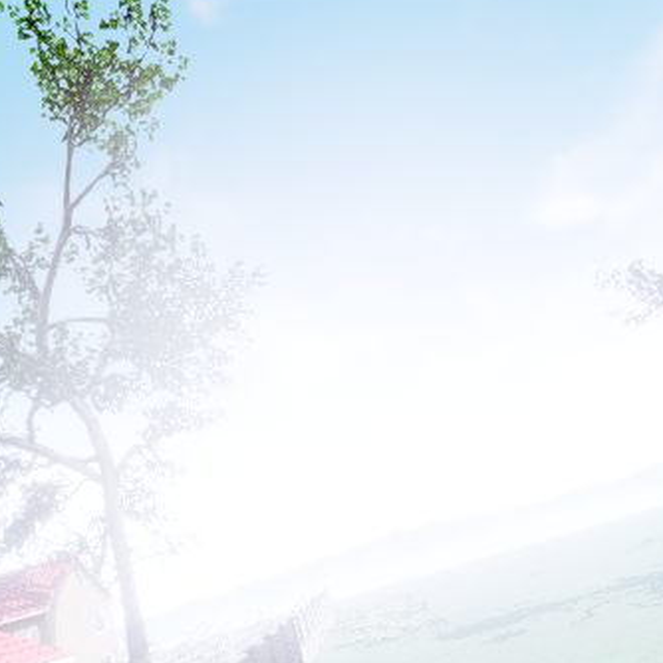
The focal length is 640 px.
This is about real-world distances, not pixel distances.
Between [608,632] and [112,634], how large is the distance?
39012 mm

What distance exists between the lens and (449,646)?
23.3 metres

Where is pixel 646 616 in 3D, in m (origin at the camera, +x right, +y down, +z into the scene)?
(9.92, 9.00, 18.35)

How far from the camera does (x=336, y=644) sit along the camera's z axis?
34.2 metres

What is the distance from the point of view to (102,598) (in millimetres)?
45419

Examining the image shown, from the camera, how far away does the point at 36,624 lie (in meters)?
37.1

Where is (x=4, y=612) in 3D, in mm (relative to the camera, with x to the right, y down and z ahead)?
(-19401, 16987, 37263)

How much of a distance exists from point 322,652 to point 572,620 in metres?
16.3

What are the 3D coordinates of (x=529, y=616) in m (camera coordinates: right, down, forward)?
(8.26, 11.96, 24.64)

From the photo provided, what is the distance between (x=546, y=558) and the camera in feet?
175

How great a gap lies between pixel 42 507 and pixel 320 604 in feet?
61.0

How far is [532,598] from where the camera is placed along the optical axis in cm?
3018

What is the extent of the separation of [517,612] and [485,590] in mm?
16446

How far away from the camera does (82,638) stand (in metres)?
40.6

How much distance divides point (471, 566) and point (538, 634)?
56.6 meters

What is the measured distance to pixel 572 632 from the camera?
19.1 m

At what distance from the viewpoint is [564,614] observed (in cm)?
2272
